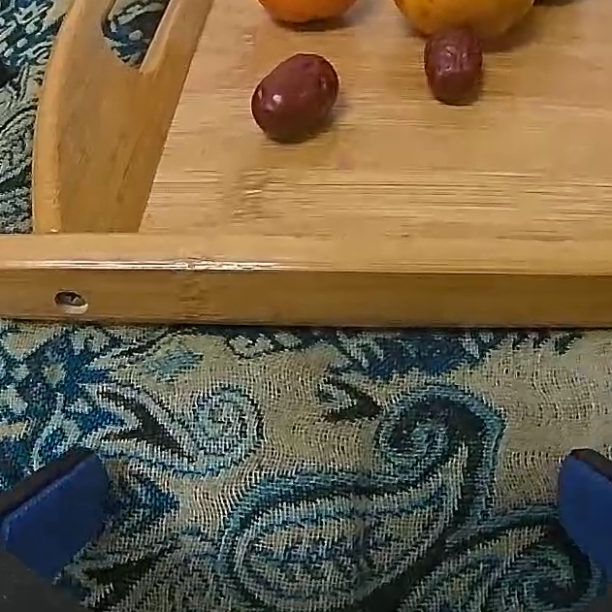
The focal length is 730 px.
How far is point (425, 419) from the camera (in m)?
0.167
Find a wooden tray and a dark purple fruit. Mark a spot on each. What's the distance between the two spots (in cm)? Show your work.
Wooden tray: pixel (595, 191), depth ~ 20.2 cm
Dark purple fruit: pixel (293, 99), depth ~ 20.4 cm
Difference in the image plane ~ 9.2 cm
Depth difference = 20.4 - 20.2 = 0.2 cm
Distance = sqrt(difference in the image plane**2 + depth difference**2) = sqrt(9.2**2 + 0.2**2) = 9.2 cm
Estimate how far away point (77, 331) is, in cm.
17.9
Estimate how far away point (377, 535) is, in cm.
14.9
